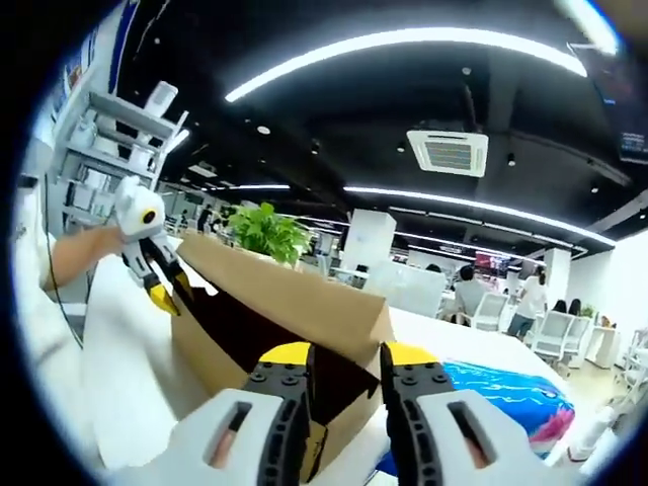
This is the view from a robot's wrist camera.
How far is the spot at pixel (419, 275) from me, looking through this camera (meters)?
Approx. 1.159 m
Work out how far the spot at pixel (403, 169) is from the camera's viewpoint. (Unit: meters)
Approx. 3.353 m
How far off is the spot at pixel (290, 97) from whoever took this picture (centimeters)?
Approx. 221.7 cm
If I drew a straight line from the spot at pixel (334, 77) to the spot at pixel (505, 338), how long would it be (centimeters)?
Approx. 265.4 cm
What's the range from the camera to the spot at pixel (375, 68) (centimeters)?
Approx. 155.1 cm
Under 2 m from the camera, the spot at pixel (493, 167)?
Nope
